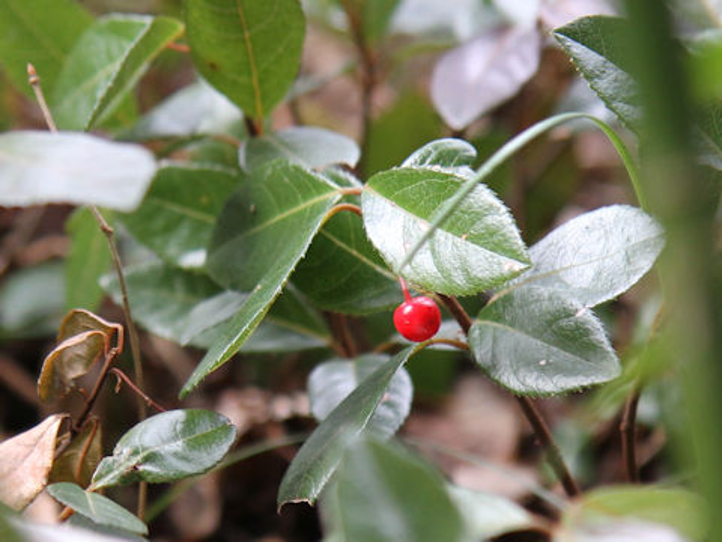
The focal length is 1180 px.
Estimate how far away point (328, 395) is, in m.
0.22
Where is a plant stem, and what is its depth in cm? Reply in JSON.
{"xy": [122, 289], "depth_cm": 21.0}
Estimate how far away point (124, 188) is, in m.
0.15
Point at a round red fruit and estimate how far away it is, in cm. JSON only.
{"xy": [417, 318], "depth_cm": 19.0}
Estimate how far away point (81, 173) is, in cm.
15.7
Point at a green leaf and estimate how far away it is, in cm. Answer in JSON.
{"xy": [262, 246], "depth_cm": 20.7}
